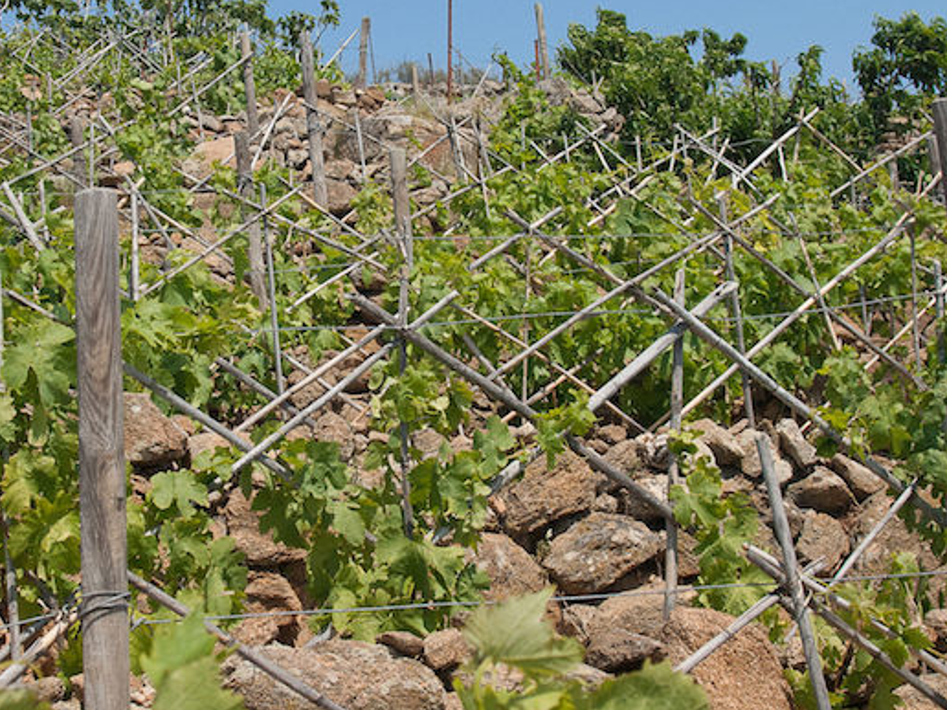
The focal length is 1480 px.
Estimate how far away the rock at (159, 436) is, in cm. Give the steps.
Opposite edges: (147, 393), (147, 471)
Real size ≈ 30.0 cm
Apparent size = 471 − 393 = 78 px
Depth = focal length × real size / apparent size = 1480 × 30.0 / 78 = 569.2 cm
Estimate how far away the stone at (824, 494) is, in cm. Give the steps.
Opposite edges: (797, 506), (842, 477)
Real size ≈ 23.4 cm
Apparent size = √((842 − 797)² + (506 − 477)²) = 54 px
Depth = focal length × real size / apparent size = 1480 × 23.4 / 54 = 641.3 cm
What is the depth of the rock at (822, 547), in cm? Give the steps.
Opposite edges: (821, 512), (821, 576)
Real size ≈ 24.9 cm
Apparent size = 576 − 512 = 64 px
Depth = focal length × real size / apparent size = 1480 × 24.9 / 64 = 575.8 cm
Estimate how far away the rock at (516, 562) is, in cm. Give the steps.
Opposite edges: (479, 569), (543, 569)
Real size ≈ 25.4 cm
Apparent size = 543 − 479 = 64 px
Depth = focal length × real size / apparent size = 1480 × 25.4 / 64 = 587.4 cm
